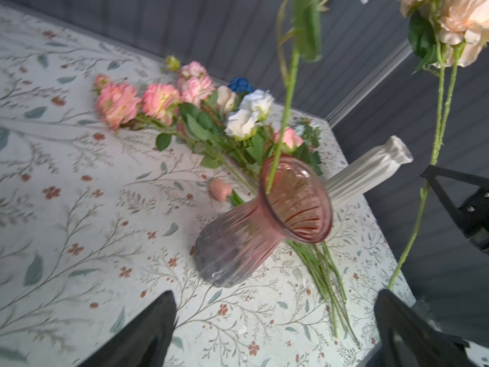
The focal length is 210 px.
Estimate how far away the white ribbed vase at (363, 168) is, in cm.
51.2
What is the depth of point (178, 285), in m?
0.30
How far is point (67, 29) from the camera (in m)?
0.39
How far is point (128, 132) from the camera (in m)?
0.37
